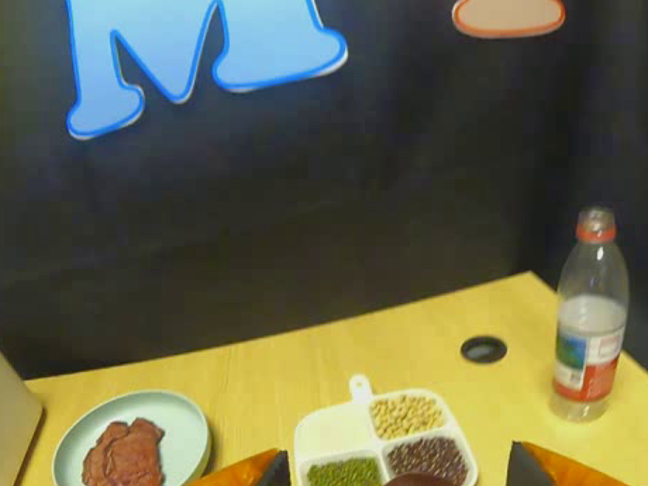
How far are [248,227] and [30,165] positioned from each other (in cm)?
32.0

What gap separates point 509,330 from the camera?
0.501 metres

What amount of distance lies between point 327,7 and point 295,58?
0.253 feet

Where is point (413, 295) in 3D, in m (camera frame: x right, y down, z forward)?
(0.122, 0.081, 0.603)

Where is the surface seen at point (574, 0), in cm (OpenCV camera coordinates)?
(30.0, -36.1, 43.2)

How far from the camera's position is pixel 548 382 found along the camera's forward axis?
403 millimetres

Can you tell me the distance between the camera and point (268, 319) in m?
0.603

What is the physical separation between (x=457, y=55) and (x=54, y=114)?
1.641ft

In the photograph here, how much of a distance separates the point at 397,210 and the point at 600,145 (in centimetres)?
29.6

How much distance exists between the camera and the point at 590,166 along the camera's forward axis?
52.5 cm

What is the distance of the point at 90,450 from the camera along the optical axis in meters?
0.434

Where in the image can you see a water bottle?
(589,321)

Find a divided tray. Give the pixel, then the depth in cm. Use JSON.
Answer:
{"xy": [379, 443], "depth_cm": 38.3}

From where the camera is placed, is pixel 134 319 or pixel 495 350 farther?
pixel 134 319

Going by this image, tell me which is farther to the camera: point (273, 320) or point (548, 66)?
point (273, 320)

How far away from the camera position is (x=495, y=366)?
1.474 feet

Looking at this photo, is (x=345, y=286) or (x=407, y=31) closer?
(x=407, y=31)

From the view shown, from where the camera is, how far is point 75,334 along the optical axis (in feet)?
1.957

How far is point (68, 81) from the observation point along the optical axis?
18.31 inches
